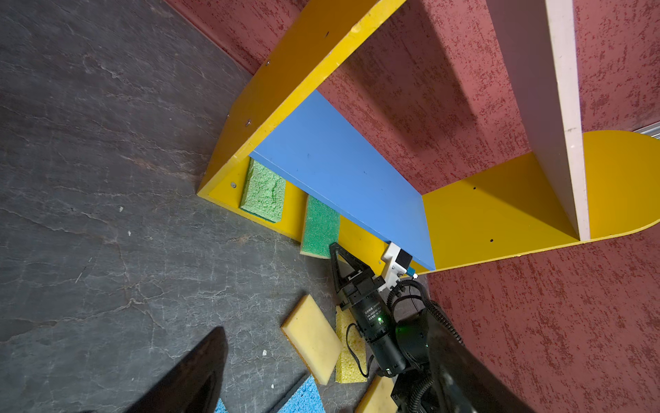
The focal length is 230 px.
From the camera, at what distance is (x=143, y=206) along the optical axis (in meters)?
0.294

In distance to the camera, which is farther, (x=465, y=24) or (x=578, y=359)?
(x=578, y=359)

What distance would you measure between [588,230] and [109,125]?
706mm

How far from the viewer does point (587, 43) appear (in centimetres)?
46.0

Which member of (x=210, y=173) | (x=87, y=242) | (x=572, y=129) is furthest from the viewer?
(x=210, y=173)

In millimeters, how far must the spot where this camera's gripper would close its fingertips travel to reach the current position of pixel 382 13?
184

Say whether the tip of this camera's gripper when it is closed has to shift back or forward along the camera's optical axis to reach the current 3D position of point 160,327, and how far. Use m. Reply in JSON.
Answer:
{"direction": "forward", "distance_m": 0.173}

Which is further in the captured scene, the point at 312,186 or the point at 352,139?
the point at 352,139

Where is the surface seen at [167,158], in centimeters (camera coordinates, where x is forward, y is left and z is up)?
(33.5, 23.0, 6.3)

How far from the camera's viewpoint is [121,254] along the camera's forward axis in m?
0.264

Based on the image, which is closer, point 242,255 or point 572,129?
point 572,129

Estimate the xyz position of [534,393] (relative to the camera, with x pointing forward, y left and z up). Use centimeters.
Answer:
(60.8, -54.2, -46.2)

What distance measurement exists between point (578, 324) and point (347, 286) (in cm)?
68.6

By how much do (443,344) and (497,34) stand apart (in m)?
0.404

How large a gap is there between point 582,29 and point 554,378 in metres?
0.748

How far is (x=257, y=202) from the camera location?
38.3cm

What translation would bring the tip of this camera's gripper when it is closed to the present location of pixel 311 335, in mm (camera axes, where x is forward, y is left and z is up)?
(294, 26, -153)

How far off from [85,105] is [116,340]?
26.1cm

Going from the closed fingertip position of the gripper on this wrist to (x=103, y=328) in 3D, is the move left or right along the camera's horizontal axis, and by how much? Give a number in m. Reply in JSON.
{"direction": "left", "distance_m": 0.227}

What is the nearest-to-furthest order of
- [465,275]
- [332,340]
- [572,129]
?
[572,129] < [332,340] < [465,275]

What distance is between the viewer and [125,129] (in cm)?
30.8

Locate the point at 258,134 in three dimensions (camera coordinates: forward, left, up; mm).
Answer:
(245, 73, 70)

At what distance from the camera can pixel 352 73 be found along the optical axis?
1.744ft

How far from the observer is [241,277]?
35.6 centimetres

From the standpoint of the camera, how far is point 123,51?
33.9cm

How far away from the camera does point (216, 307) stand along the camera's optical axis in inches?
12.47

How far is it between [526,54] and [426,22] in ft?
0.923
